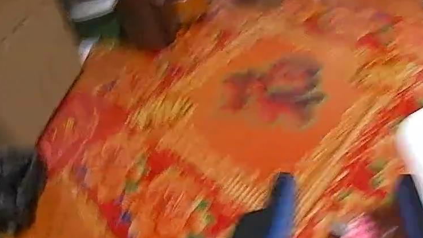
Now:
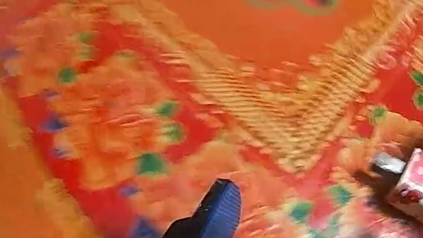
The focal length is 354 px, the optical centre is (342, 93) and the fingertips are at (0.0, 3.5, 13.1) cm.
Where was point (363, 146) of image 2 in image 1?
[333, 218]
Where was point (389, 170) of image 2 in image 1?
[349, 232]
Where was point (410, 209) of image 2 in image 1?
out of view
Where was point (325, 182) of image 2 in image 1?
out of view
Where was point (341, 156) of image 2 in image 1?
[318, 226]
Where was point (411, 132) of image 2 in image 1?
[370, 204]
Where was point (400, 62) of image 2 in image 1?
[363, 155]
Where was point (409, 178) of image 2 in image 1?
[362, 237]
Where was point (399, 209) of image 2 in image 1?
out of view
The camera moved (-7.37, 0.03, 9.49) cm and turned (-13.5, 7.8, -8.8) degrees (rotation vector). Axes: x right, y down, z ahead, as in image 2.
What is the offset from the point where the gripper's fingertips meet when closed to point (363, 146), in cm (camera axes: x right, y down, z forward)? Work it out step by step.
Same point in image 1: (333, 218)
Lens distortion: small
Without the rotation = (333, 218) rotated by (13.5, -7.8, 8.8) degrees = (274, 125)
Shift in x = 274 - 363 = -89 px
Pixels from centre = 274 - 342 = -68 px
Depth = (focal length * move right - pixels from centre * move ahead) / shift = (354 * (-7.37) - (-68) * 9.49) / (-89) = (-2608.98 - (-645.32)) / (-89) = -1963.66 / (-89) = 22.1 cm
Right of the camera = (x - centre x) * depth / focal length = (363 - 342) * 22.1 / 354 = 1.3 cm
Down from the camera = (y - centre y) * depth / focal length = (146 - 93) * 22.1 / 354 = 3.3 cm
From the fingertips = (right, down, depth) - fingertips = (1.3, 3.3, 22.1) - (0.0, 3.5, 13.1) = (1.3, -0.2, 9.0) cm
Between the fingers? no
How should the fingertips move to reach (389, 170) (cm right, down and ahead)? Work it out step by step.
Same point in image 1: (349, 232)
Lens distortion: small
Without the rotation = (349, 232) rotated by (13.5, -7.8, 8.8) degrees = (287, 139)
Shift in x = 287 - 389 = -102 px
Pixels from centre = 287 - 342 = -55 px
Depth = (focal length * move right - pixels from centre * move ahead) / shift = (354 * (-7.37) - (-55) * 9.49) / (-102) = (-2608.98 - (-521.95)) / (-102) = -2087.03 / (-102) = 20.5 cm
Right of the camera = (x - centre x) * depth / focal length = (389 - 342) * 20.5 / 354 = 2.7 cm
Down from the camera = (y - centre y) * depth / focal length = (170 - 93) * 20.5 / 354 = 4.5 cm
From the fingertips = (right, down, depth) - fingertips = (2.7, 4.5, 20.5) - (0.0, 3.5, 13.1) = (2.7, 1.0, 7.4) cm
Between the fingers? no
